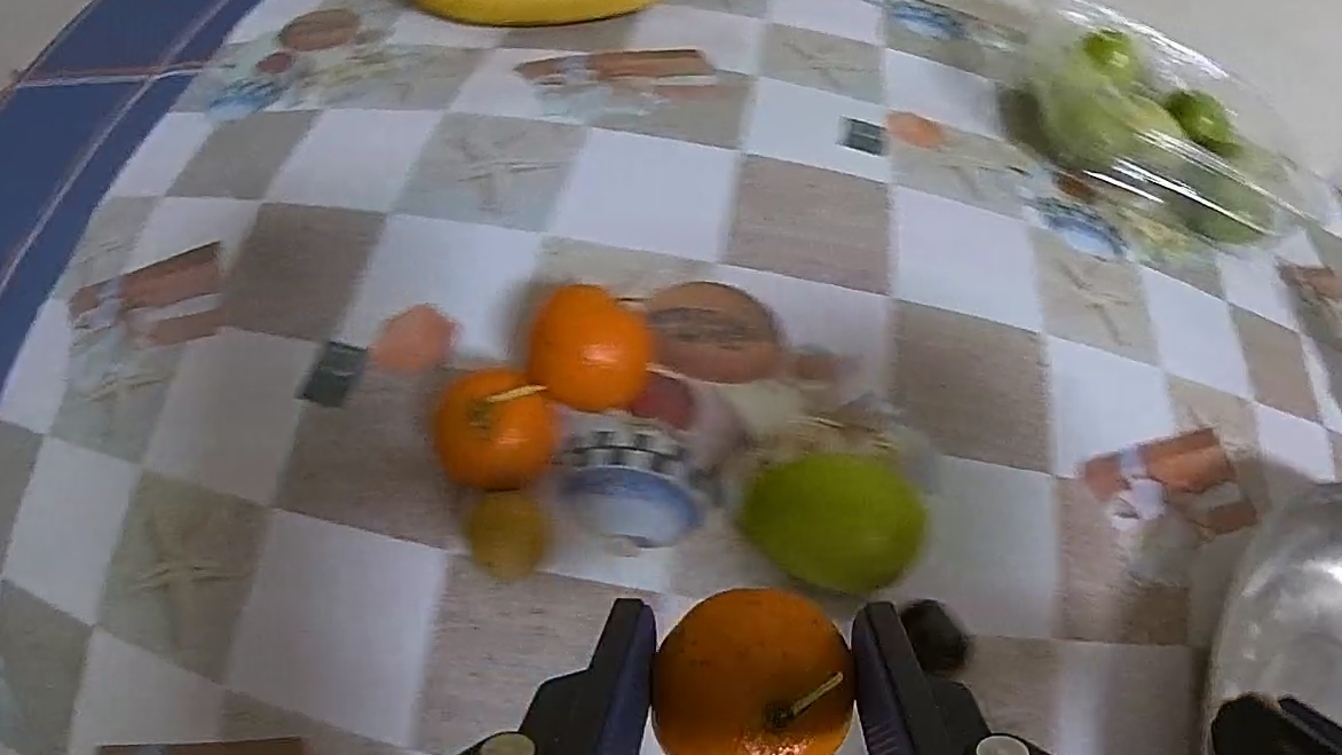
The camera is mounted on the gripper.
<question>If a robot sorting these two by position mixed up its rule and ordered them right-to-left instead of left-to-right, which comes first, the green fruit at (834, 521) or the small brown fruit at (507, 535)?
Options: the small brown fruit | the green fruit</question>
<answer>the green fruit</answer>
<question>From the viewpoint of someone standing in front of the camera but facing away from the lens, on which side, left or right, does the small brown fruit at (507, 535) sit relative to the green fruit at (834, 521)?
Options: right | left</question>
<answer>left</answer>
